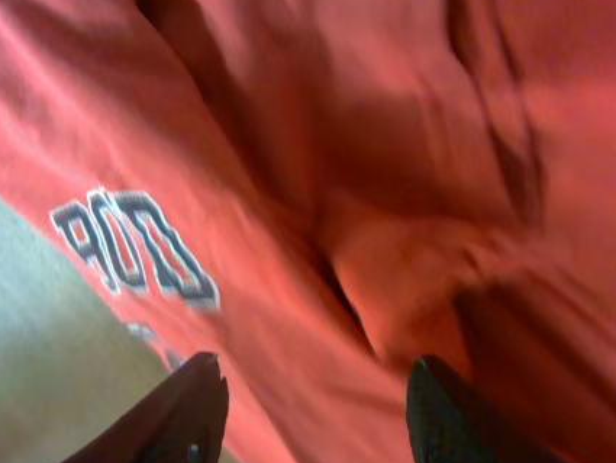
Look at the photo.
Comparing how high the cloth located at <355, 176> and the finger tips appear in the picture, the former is higher.
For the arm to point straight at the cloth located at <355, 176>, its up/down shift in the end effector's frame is 0.025 m up.
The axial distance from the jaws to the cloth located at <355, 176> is 0.085 m.
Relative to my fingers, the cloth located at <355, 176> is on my right.
